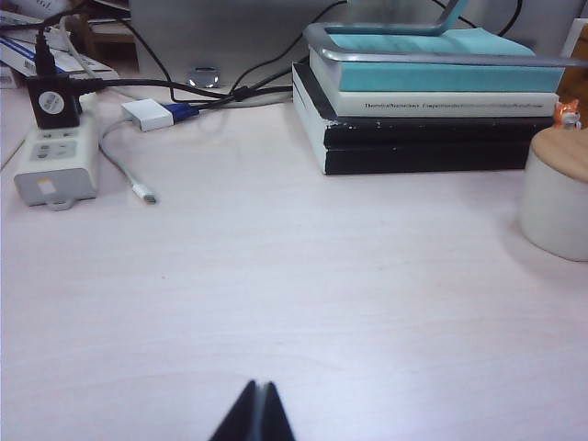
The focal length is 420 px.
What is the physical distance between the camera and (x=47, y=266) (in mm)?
301

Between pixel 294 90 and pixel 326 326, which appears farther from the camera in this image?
pixel 294 90

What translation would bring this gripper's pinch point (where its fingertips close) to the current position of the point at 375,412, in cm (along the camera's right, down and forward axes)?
(4.9, 6.5, 13.1)

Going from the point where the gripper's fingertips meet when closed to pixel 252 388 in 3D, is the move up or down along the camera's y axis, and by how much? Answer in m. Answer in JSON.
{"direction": "down", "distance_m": 0.053}

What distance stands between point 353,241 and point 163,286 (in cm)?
15.2

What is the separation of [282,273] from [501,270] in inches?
6.70

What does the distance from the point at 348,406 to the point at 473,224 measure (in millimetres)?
218

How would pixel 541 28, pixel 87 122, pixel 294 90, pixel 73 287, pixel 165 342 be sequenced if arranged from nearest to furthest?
pixel 165 342, pixel 73 287, pixel 87 122, pixel 294 90, pixel 541 28

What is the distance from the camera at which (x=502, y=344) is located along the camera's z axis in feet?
0.879

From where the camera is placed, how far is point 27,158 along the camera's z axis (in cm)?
35.2

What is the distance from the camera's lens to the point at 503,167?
1.524ft

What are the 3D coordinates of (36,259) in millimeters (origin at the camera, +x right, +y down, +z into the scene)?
(-193, 28, 305)

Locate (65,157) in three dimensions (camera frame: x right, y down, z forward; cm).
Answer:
(-20.0, -5.4, 35.5)

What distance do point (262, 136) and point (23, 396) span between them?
0.350 metres

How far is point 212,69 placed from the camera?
0.619 meters

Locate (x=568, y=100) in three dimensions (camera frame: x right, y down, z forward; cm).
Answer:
(34.3, -15.6, 53.9)

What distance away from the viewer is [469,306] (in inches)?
11.56

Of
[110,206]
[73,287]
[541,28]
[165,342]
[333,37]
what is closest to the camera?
[165,342]

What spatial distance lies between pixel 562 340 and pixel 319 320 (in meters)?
0.159

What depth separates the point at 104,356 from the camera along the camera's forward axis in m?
0.244

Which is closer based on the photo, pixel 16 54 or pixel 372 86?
pixel 372 86

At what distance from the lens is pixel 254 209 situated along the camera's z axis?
1.224ft

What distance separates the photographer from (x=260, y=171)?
0.429m

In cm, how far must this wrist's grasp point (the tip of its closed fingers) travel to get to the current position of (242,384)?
15.2

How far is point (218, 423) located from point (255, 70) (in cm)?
52.6

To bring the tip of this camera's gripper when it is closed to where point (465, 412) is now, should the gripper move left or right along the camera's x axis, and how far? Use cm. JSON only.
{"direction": "right", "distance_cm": 9.9}

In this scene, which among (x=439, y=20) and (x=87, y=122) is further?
(x=439, y=20)
